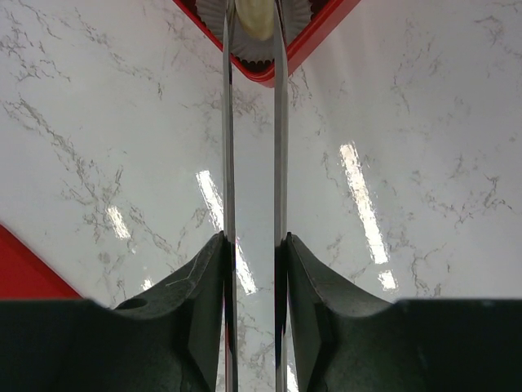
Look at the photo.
1. By how much, and which way, is the red box at (326, 24) off to the side of the gripper? Give it in millimetres. Leave out the unit. Count right as positive.
44
2. Does the paper cup at (298, 11) appear on the left or right relative to the tool tip?
right
3. Tell the distance of the fingers tips to the cream chocolate at (254, 16). Give it in millimetres. Leave out the unit.
109
4. Advance the TCP 58 millimetres along its approach direction: would it remain short of the red box at (326, 24)?
yes
